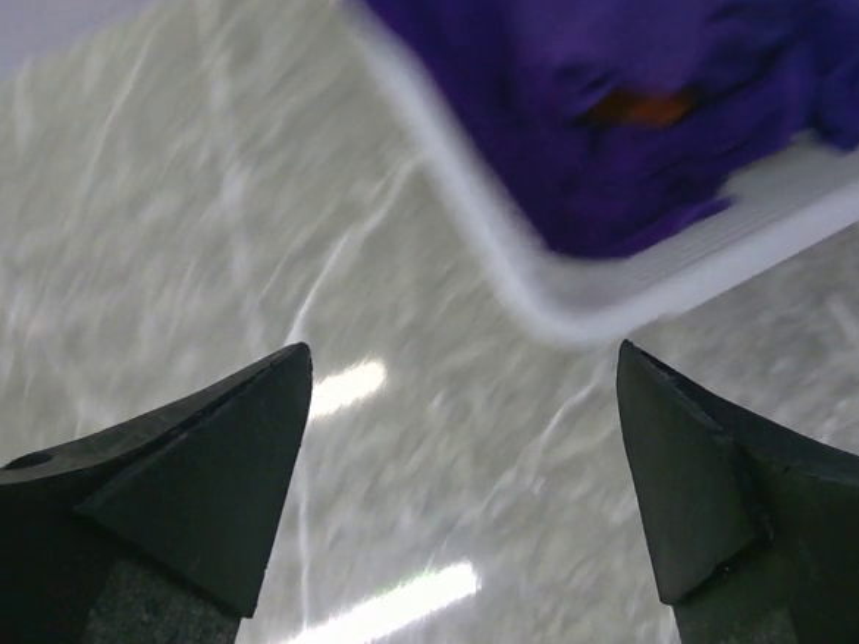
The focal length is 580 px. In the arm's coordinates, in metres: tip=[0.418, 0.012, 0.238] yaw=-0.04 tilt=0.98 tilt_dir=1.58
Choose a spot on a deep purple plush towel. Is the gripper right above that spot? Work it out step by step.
Deep purple plush towel: at (526, 28)
Going straight down, the gripper lands at: (506, 351)
Offset right in the picture ≈ 0.016 m
Offset up in the picture ≈ 0.155 m
Picture right, in the arm's axes = (cos(yaw), sin(yaw)) = (cos(-0.04), sin(-0.04)) = (0.999, -0.040)
Picture up, in the arm's axes = (-sin(yaw), cos(yaw)) = (0.040, 0.999)
Move = offset right × picture right + offset up × picture up = 0.016 × (0.999, -0.040) + 0.155 × (0.040, 0.999) = (0.022, 0.154) m
New position = tip + move = (0.418, 0.012) + (0.022, 0.154) = (0.440, 0.166) m
Length of the move = √(0.022² + 0.154²) = 0.156 m
Lined up (within 0.02 m)? 0.156 ≥ 0.02, so no
